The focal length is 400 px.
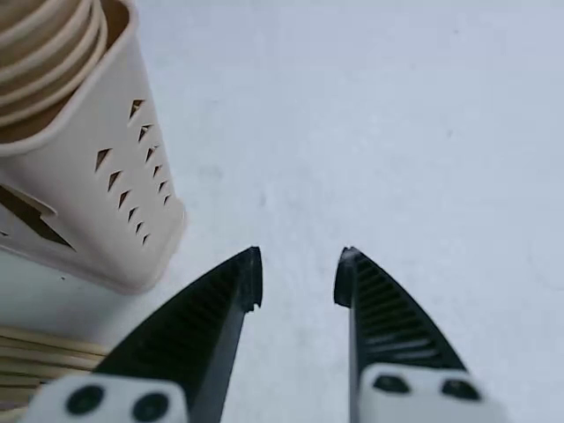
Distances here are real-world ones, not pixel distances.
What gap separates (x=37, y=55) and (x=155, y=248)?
148mm

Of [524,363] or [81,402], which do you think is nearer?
[81,402]

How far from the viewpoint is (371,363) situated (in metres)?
0.085

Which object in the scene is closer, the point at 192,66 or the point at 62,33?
the point at 62,33

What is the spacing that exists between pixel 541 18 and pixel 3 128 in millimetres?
505

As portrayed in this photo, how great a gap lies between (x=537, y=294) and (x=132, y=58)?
286mm

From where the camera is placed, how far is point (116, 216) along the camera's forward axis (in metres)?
0.176

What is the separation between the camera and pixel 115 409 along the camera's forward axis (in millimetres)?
70

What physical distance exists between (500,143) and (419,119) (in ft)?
0.233

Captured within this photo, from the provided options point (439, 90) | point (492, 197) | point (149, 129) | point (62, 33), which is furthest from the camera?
point (439, 90)

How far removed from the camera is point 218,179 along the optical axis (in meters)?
0.295

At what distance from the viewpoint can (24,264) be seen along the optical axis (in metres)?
0.251

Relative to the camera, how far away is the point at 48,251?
0.738 ft

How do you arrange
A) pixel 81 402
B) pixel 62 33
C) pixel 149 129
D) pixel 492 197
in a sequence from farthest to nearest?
pixel 492 197 > pixel 149 129 > pixel 62 33 > pixel 81 402

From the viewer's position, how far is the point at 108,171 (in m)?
0.155

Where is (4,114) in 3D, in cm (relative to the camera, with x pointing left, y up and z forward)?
(8.0, 2.7, 11.1)

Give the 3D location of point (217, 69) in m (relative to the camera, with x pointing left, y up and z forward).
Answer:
(0.064, 0.123, 0.345)

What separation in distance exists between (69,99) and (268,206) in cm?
17.7

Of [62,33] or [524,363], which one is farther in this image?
[524,363]

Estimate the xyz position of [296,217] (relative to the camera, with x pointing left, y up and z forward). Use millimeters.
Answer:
(-4, -4, 286)

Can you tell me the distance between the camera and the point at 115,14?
0.138 m

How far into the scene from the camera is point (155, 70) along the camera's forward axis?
338mm

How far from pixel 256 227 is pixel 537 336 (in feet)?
0.654
